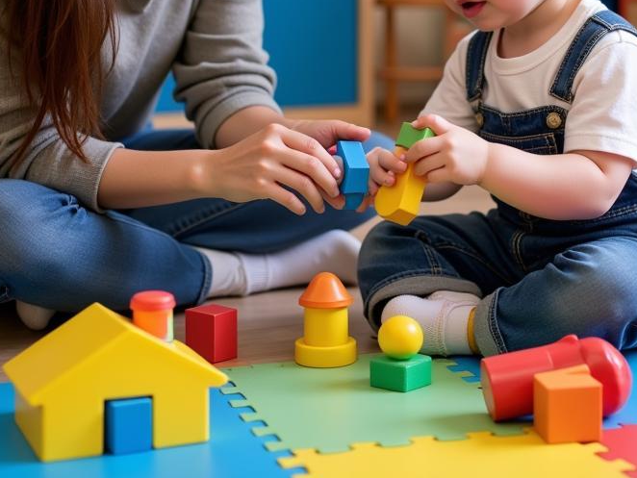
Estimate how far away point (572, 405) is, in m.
1.012
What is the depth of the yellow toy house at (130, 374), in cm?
98.8
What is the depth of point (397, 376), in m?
1.156
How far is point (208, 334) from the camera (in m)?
1.255
